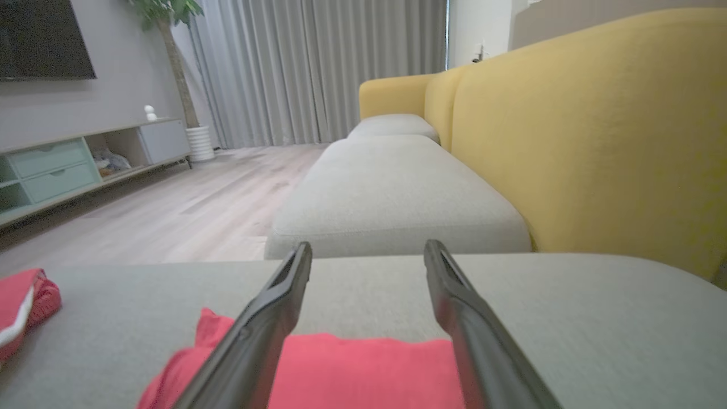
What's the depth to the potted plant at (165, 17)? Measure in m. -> Roughly 2.604 m
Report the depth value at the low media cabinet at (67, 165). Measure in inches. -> Roughly 67.0 in
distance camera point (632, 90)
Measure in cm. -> Roughly 38.4 cm
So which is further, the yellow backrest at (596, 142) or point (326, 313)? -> The yellow backrest at (596, 142)
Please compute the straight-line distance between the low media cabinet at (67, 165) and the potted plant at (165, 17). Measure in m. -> Roughly 1.880 m
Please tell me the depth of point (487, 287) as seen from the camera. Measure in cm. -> Roughly 31.4 cm
